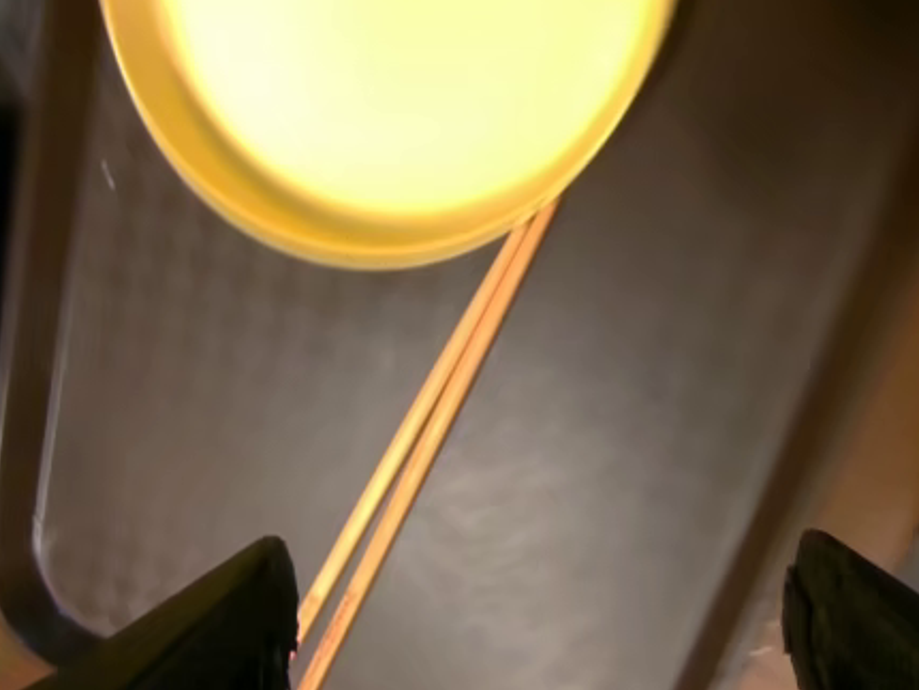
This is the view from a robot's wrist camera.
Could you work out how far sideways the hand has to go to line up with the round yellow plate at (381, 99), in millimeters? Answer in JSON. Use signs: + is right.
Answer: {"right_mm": -51}
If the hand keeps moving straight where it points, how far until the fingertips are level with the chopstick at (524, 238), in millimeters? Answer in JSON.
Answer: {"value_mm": 156}
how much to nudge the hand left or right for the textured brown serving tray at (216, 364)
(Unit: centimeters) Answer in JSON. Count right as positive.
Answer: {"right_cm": -12.3}
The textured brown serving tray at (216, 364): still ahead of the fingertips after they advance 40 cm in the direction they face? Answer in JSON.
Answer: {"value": false}
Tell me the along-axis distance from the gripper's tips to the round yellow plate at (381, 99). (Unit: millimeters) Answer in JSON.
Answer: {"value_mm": 175}
